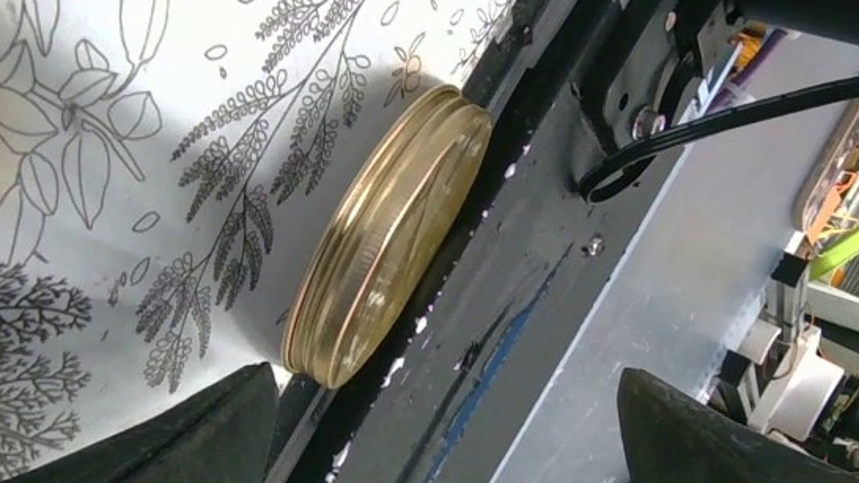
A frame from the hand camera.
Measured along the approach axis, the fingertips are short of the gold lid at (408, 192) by 2.7 centimeters.
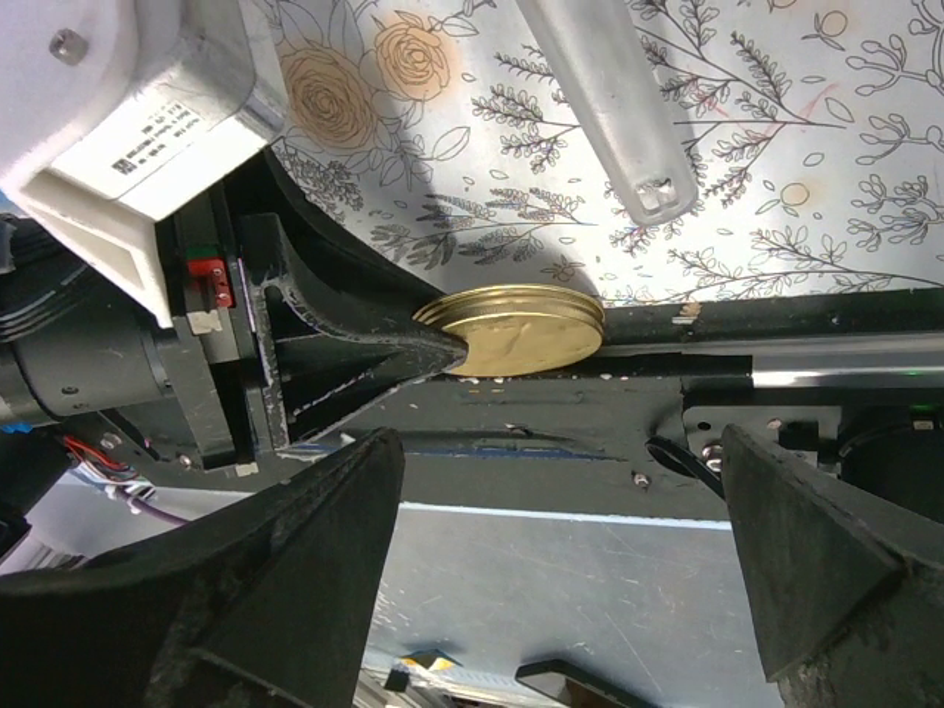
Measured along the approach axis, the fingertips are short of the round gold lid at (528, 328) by 10.2 centimeters.
